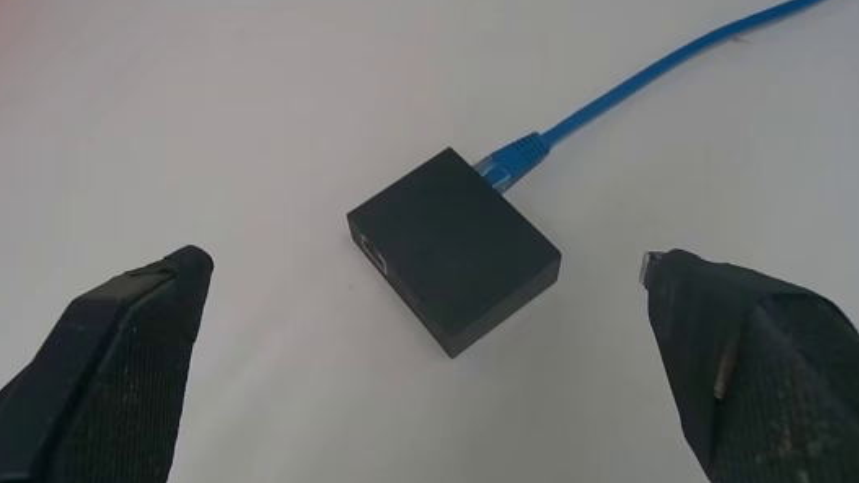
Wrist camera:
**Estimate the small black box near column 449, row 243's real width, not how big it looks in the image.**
approximately 53 millimetres

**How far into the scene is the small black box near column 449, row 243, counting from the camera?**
approximately 192 millimetres

